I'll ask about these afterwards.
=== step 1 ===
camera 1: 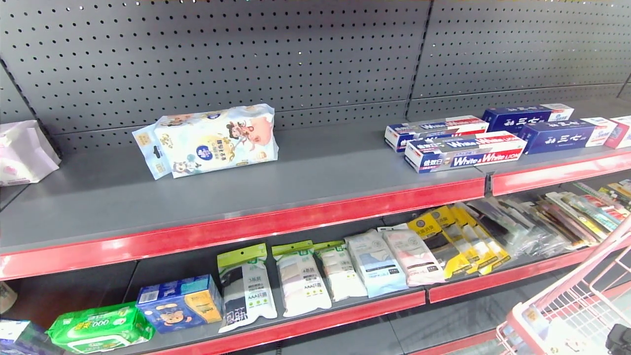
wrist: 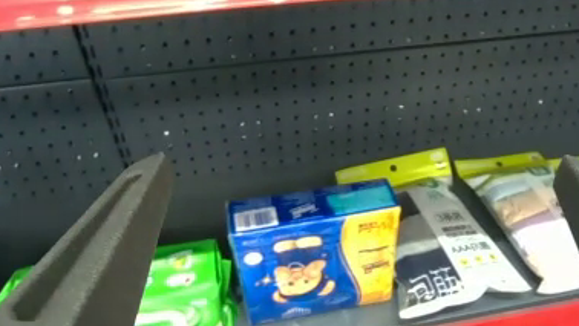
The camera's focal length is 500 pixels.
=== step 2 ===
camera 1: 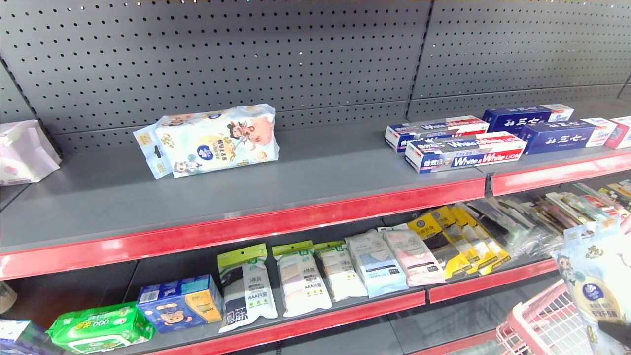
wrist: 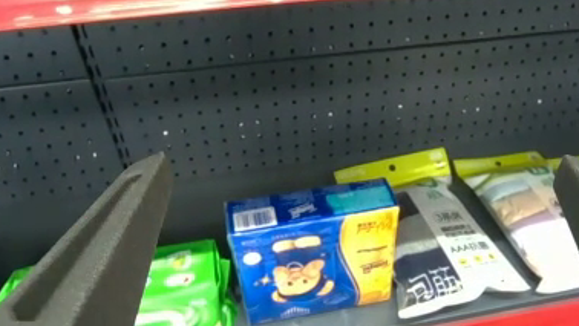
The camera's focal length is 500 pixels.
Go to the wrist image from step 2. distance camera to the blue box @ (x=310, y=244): 46.8 centimeters
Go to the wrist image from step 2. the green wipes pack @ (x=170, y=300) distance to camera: 46.2 centimeters
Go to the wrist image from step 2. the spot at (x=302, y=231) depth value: 46.0 centimeters
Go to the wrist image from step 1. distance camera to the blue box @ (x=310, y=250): 47.3 centimeters
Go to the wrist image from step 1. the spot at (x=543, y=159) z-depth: 70.1 centimeters
